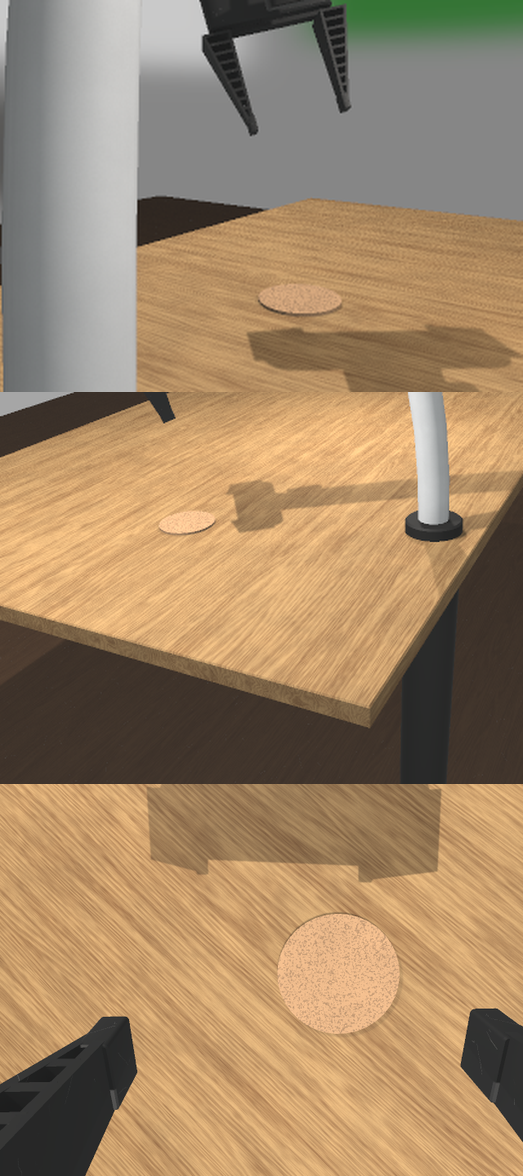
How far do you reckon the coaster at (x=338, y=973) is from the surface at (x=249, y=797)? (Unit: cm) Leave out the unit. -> 16.9
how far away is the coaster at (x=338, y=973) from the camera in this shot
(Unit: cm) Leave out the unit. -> 32.2
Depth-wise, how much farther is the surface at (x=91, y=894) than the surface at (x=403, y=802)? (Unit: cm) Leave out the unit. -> 7.7
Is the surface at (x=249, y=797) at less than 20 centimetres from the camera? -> no
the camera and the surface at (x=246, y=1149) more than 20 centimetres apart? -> yes
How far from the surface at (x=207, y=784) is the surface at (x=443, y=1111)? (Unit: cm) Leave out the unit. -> 34.0
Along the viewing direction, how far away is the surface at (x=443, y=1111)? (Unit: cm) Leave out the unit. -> 31.3
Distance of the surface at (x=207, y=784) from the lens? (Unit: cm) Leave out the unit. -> 34.2
